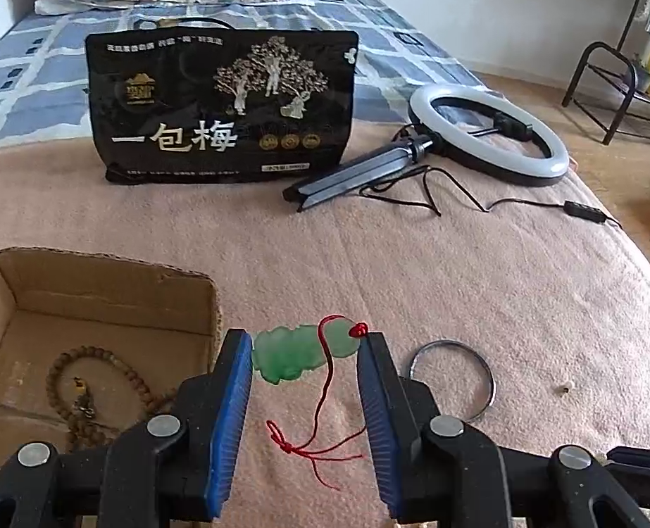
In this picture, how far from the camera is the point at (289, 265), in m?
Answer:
0.352 m from the camera.
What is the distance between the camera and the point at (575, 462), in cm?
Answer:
6.7 cm or so.
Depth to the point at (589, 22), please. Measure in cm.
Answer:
Roughly 162.7 cm.
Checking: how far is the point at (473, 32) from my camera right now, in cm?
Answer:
The camera is 160.1 cm from the point at (473, 32).
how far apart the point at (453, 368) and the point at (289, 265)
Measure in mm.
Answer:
Approximately 153 mm.
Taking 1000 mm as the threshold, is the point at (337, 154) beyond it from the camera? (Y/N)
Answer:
N
